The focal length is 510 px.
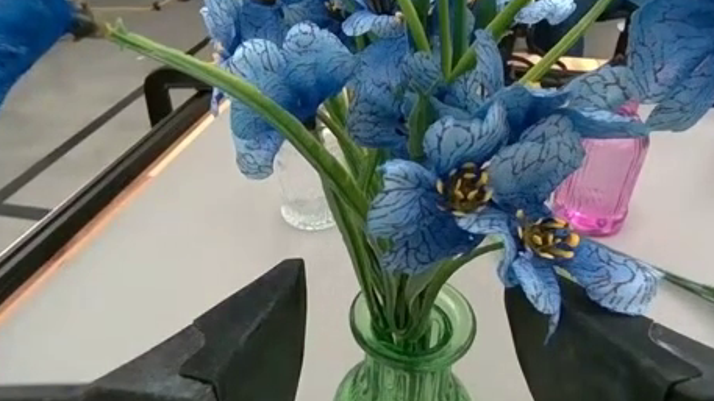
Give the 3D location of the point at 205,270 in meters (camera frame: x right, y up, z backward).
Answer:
(-0.127, -0.059, -0.425)

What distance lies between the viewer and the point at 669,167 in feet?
1.799

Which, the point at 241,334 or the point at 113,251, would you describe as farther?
the point at 113,251

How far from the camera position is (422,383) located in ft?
0.665

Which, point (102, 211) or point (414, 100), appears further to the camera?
point (102, 211)

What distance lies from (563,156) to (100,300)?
40.1 centimetres

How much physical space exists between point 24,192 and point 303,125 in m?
2.495

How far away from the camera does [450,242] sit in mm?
99

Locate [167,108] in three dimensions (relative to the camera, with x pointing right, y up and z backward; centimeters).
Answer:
(-26.4, 12.8, -70.4)

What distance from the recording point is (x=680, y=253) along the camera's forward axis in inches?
17.27

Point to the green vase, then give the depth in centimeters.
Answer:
(400, 398), 20.9 centimeters

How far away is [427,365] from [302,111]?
122mm

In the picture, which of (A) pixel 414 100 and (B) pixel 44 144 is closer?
(A) pixel 414 100

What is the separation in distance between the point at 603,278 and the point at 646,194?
0.499 m

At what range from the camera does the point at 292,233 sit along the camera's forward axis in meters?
0.464

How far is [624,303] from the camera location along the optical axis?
0.078m

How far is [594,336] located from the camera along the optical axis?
73 mm

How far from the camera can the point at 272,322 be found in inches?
3.16
